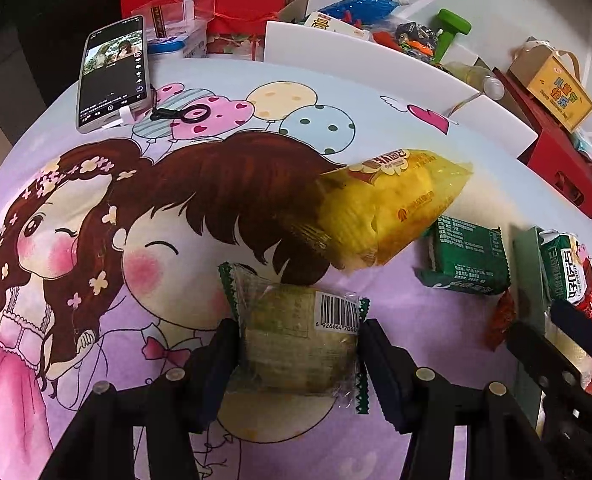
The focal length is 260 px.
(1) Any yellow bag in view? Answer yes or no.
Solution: yes
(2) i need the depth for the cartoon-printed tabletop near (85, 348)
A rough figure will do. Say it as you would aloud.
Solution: ten centimetres
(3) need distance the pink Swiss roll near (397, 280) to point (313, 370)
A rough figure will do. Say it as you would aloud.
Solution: can't see any pink Swiss roll
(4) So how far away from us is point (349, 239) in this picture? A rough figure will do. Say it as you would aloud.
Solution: twelve centimetres
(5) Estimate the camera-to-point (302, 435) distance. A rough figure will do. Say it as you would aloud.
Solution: ten centimetres
